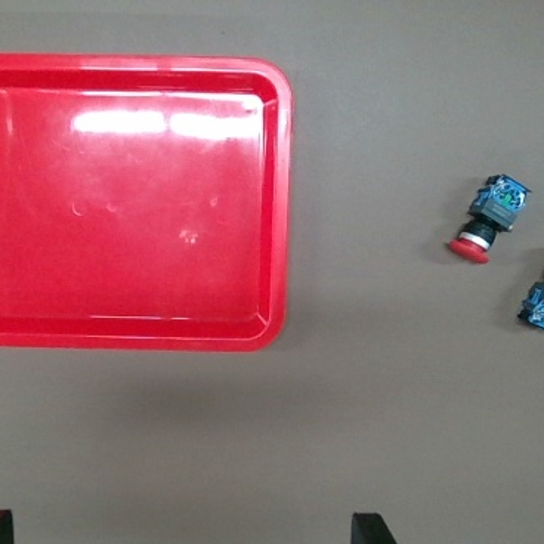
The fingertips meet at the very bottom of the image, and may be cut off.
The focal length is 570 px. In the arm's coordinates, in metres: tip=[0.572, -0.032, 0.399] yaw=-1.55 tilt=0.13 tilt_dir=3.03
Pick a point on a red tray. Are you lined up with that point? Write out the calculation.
Red tray: pixel (105, 191)
Spot straight below the gripper: (217, 281)
Gap right in the picture ≈ -0.104 m
Gap up in the picture ≈ 0.088 m
Picture right, in the arm's axes = (cos(yaw), sin(yaw)) = (cos(-1.55), sin(-1.55)) = (0.021, -1.000)
Picture up, in the arm's axes = (-sin(yaw), cos(yaw)) = (1.000, 0.021)
Move = gap right × picture right + gap up × picture up = -0.104 × (0.021, -1.000) + 0.088 × (1.000, 0.021) = (0.086, 0.106) m
Target = tip + move = (0.572, -0.032) + (0.086, 0.106) = (0.658, 0.074) m
Distance to move = √(0.086² + 0.106²) = 0.136 m
Lined up (within 0.02 m)? 0.136 ≥ 0.02, so no
